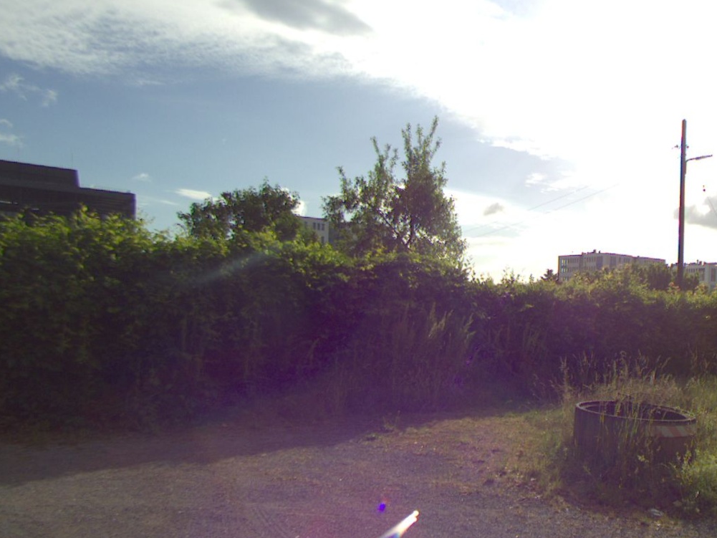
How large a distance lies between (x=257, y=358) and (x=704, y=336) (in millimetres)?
10793

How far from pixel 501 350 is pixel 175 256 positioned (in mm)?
5332

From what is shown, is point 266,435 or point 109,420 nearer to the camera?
point 266,435

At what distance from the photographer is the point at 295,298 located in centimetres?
1009

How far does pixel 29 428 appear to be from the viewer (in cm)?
772

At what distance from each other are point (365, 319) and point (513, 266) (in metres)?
3.46

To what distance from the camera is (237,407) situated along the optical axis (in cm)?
868

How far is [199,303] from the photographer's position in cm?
913

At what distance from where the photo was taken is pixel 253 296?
954cm

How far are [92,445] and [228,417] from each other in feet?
5.91

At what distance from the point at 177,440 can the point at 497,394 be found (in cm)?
504

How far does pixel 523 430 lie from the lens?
7.67 m

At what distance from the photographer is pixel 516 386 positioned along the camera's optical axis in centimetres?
1093

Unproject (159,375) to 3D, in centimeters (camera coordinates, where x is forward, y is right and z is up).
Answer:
(885, -230, -123)

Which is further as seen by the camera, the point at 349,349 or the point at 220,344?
the point at 349,349

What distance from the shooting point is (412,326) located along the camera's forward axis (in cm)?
993

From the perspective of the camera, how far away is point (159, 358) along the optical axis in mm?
8895

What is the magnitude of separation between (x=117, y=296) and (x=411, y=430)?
377 centimetres

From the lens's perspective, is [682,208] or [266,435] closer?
[266,435]

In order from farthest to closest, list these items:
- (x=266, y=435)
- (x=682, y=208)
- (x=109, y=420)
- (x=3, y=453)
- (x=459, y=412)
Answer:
(x=682, y=208)
(x=459, y=412)
(x=109, y=420)
(x=266, y=435)
(x=3, y=453)

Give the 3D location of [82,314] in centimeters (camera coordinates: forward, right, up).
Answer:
(844, -299, -51)

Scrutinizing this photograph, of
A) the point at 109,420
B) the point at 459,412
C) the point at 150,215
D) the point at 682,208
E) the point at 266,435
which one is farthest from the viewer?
the point at 682,208

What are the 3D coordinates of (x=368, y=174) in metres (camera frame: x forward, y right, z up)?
(18.45, 0.30, 2.29)
